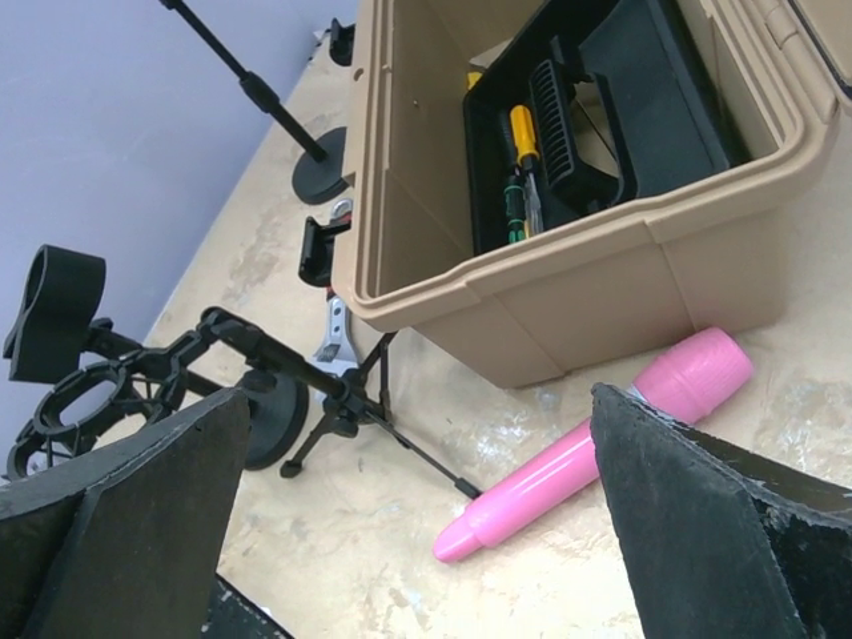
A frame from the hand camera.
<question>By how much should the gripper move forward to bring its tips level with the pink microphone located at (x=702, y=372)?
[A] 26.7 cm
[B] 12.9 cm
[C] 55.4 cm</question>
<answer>B</answer>
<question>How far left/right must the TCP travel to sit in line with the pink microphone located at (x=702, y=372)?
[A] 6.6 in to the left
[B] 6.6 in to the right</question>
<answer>B</answer>
